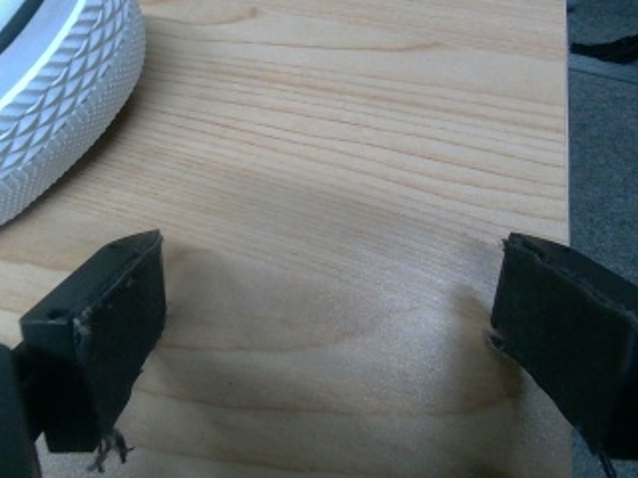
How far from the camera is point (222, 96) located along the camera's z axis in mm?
137

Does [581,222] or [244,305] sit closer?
[244,305]

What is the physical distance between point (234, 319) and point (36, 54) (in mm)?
74

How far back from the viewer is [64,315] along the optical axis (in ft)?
0.19

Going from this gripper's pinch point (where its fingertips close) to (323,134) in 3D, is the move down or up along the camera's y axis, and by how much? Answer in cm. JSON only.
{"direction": "up", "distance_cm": 3.8}

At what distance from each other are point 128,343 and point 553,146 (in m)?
0.13

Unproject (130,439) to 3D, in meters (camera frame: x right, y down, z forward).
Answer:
(-0.040, 0.043, 0.089)

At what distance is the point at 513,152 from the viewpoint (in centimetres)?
13.3

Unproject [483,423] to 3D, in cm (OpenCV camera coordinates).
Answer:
(3.5, 4.0, 9.6)

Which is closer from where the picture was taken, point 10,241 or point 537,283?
point 537,283

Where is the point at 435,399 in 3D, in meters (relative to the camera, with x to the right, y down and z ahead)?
(0.026, 0.035, 0.098)

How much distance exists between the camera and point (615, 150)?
1011 millimetres

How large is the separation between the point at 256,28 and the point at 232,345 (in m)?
0.11

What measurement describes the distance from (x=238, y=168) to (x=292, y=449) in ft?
0.25

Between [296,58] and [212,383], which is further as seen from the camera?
[296,58]

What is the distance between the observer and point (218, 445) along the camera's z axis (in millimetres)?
90

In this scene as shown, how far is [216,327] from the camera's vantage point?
102 millimetres

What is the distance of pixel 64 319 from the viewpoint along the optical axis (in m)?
0.06

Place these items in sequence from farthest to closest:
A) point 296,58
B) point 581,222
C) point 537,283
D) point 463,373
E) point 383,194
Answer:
1. point 581,222
2. point 296,58
3. point 383,194
4. point 463,373
5. point 537,283

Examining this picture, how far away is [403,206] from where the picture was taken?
0.12 metres

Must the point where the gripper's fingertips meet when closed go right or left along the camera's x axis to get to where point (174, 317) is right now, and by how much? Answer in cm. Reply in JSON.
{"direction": "left", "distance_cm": 3.5}

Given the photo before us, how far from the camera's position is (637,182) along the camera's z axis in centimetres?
97.1

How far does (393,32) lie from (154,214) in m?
0.11

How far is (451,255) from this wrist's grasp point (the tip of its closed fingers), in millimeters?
34

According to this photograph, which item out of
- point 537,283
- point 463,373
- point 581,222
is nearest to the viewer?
point 537,283

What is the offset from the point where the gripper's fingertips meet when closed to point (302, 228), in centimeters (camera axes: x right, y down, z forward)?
(-0.5, -0.9, 0.3)

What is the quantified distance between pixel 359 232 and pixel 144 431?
0.229ft
